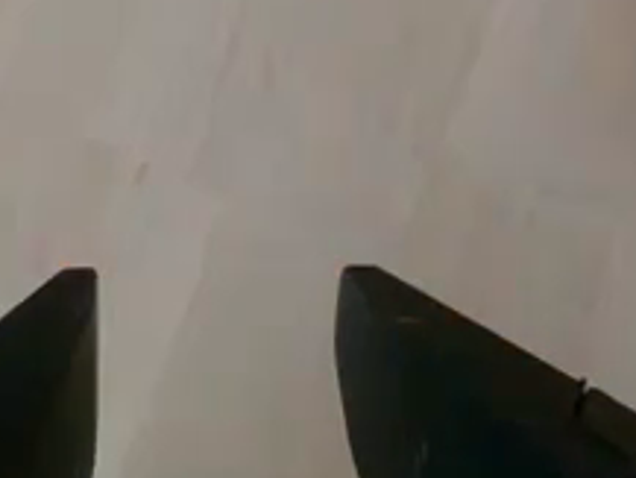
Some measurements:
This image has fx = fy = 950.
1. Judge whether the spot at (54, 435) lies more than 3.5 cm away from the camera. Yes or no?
yes
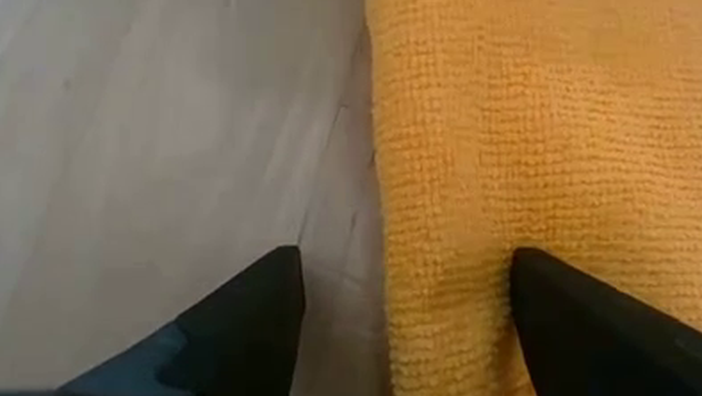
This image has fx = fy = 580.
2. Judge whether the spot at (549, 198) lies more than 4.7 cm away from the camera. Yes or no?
yes
